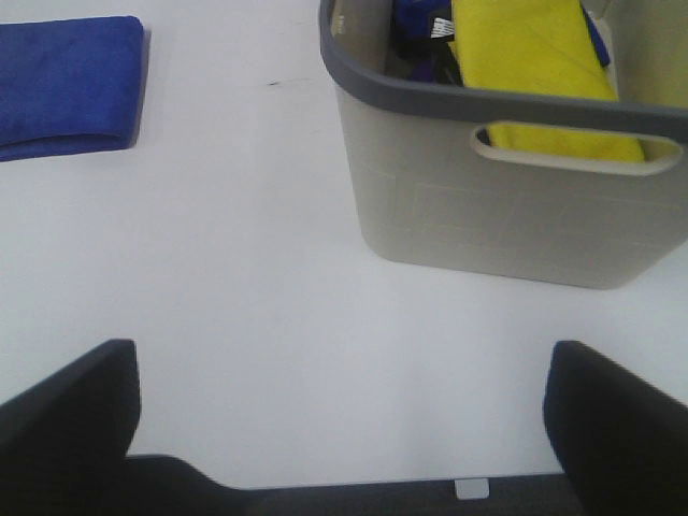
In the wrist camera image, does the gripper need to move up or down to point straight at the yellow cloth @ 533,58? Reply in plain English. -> The answer is up.
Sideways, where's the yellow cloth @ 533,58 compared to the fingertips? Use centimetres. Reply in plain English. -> Just about 16.3 cm right.
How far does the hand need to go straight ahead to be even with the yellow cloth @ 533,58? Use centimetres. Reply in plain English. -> 36.2 cm forward.
